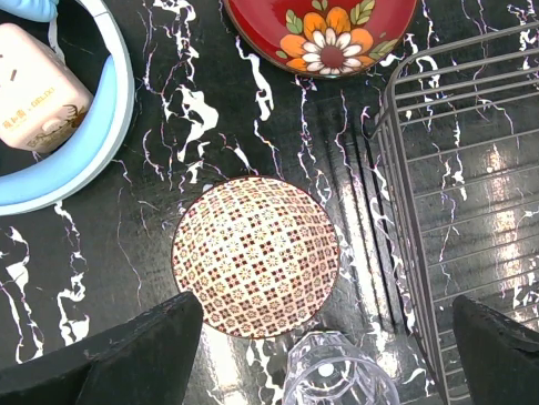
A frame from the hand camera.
1. In a selfie-style mirrored version of this photo, is the white power socket on the right side?
Yes
2. From the camera's view, if a tape measure were pulled out from the white power socket to reach the gripper, which way would it extend, left or right?
Right
